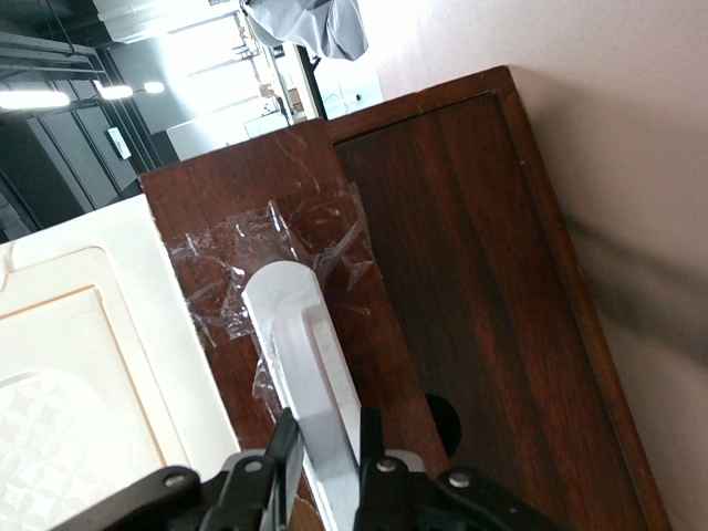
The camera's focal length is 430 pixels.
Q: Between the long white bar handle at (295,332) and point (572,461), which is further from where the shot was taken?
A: point (572,461)
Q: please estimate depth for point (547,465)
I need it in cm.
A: 24.9
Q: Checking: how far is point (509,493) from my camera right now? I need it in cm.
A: 10.3
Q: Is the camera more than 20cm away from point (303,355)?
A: No
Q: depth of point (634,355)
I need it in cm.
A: 23.0
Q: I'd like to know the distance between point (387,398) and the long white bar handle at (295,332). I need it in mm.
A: 58
